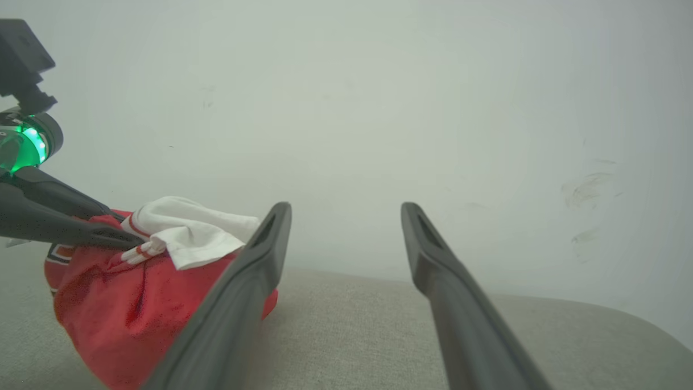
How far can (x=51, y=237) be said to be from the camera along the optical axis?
149 mm

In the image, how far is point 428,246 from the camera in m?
0.08

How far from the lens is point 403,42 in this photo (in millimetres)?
477

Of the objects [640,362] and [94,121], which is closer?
[640,362]

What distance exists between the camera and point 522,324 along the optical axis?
1.057 feet

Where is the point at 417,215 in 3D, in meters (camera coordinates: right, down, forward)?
(0.024, 0.007, 0.095)

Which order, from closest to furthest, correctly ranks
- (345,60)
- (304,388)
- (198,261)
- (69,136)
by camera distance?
1. (198,261)
2. (304,388)
3. (345,60)
4. (69,136)

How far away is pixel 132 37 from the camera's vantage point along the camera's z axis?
0.56 m

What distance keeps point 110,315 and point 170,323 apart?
1.55 inches

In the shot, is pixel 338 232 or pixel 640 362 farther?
pixel 338 232

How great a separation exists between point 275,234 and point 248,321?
0.03 m

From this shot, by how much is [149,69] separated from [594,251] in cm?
96.7

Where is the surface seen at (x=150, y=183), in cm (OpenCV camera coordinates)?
(-47.2, -2.8, 65.3)

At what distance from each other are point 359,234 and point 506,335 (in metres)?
0.54

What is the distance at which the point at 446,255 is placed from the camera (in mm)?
79

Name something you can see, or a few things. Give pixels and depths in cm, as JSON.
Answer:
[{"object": "pale wall", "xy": [378, 106], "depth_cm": 51.2}, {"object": "garment", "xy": [123, 311], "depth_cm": 17.5}]

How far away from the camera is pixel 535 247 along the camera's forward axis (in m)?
0.53

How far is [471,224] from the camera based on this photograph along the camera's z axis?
0.54m
